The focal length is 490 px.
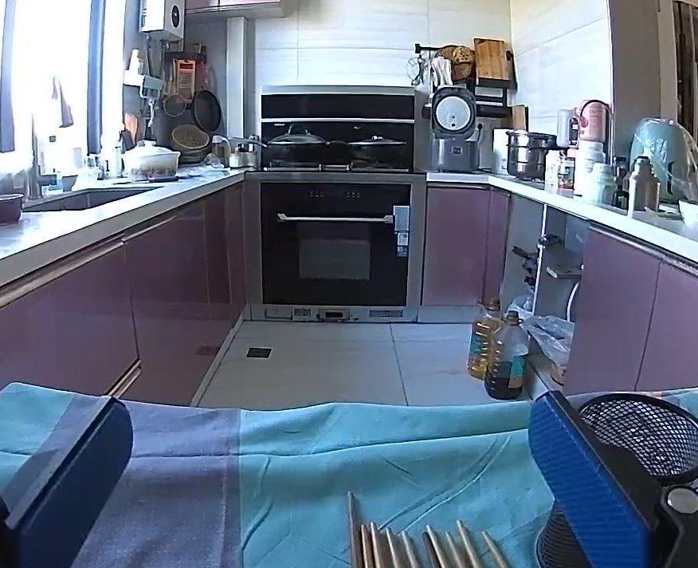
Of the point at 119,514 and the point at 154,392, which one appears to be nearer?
the point at 119,514

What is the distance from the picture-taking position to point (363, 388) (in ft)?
6.417

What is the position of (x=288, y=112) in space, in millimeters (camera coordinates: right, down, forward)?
(-348, -991, 2704)

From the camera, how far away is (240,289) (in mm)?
2473

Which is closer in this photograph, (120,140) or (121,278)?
(121,278)

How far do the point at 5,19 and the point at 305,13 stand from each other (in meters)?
1.859

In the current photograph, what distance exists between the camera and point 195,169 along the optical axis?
7.732 feet

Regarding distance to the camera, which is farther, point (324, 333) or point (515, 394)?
point (324, 333)

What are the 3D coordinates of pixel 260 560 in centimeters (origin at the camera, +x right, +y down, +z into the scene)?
(-5.1, 16.6, 25.7)

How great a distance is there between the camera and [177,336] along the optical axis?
1465mm

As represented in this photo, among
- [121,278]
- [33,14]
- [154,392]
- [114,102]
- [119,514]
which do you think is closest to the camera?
[119,514]

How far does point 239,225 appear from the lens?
242.6 centimetres

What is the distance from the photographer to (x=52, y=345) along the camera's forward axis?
734 millimetres

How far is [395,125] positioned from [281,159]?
2.227ft

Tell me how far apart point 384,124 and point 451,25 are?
828mm

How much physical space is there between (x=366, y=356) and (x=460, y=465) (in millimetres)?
1925

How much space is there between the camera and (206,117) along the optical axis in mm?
2720

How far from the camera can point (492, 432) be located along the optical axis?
0.384 meters

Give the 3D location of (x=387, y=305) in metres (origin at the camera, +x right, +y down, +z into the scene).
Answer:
(0.206, 0.112, 2.616)

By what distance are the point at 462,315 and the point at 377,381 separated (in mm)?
814

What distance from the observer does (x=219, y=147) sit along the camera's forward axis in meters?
2.682

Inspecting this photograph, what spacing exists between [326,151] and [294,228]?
450 mm

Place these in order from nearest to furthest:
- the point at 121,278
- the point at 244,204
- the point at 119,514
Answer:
the point at 119,514
the point at 121,278
the point at 244,204
